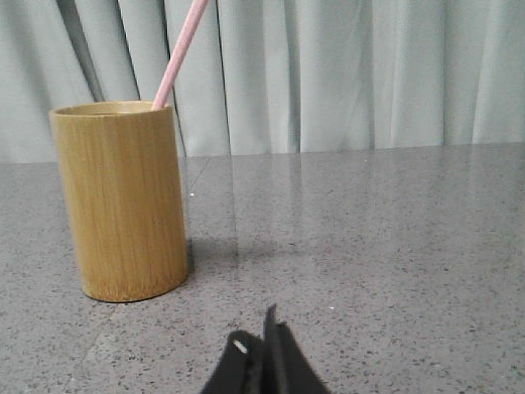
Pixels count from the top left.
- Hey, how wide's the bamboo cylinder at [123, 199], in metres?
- approx. 0.076m
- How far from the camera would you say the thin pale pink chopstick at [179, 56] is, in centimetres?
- approx. 32.0cm
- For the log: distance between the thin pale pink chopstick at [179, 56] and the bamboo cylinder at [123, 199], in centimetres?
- approx. 9.9cm
